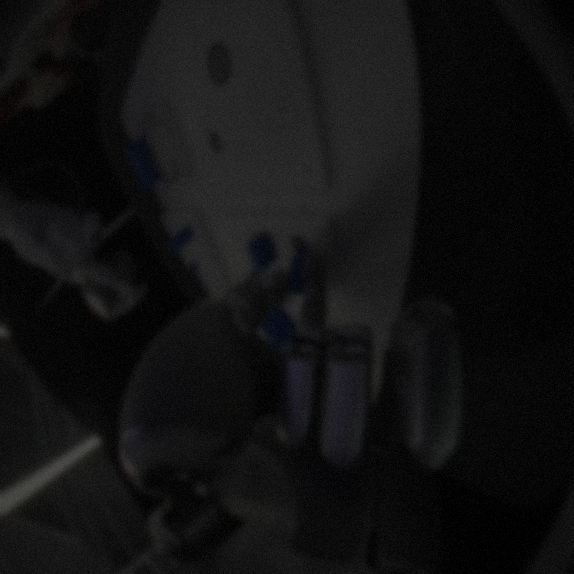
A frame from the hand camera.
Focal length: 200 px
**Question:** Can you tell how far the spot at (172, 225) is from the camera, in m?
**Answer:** 0.295 m.

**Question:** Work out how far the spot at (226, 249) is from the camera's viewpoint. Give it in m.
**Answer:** 0.251 m.

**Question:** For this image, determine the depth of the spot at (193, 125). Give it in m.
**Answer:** 0.149 m.

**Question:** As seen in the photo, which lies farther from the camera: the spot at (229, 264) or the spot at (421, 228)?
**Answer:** The spot at (229, 264).

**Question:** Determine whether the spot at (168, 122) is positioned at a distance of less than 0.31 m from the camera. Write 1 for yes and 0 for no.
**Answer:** 1

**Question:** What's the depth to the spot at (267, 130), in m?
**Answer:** 0.105 m.

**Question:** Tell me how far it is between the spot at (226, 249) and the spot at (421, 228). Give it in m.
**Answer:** 0.222 m.

